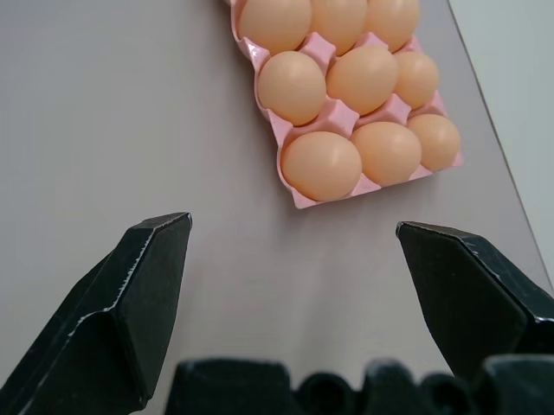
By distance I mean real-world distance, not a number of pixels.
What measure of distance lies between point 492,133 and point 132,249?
13.63 inches

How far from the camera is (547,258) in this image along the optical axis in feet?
0.94

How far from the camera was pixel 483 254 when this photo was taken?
0.227 feet

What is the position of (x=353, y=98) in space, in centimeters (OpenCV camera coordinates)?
(5.0, -6.7, 21.0)

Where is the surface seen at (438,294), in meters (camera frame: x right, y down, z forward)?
(0.040, 0.021, 0.081)

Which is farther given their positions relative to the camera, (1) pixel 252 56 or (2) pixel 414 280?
(1) pixel 252 56

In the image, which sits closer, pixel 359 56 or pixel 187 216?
pixel 187 216

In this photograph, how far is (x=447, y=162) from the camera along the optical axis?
0.732ft

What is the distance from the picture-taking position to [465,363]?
0.07m

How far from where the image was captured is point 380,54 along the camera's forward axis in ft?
0.67

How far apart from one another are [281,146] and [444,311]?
0.425 feet

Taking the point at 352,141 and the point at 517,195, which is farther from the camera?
the point at 517,195

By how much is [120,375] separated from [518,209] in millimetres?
336

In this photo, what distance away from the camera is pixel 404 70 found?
0.22 meters

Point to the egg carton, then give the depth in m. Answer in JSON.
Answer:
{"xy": [305, 202], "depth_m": 0.184}

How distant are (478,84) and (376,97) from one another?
7.39 inches

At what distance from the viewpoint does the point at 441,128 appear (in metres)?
0.22

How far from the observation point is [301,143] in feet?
0.62
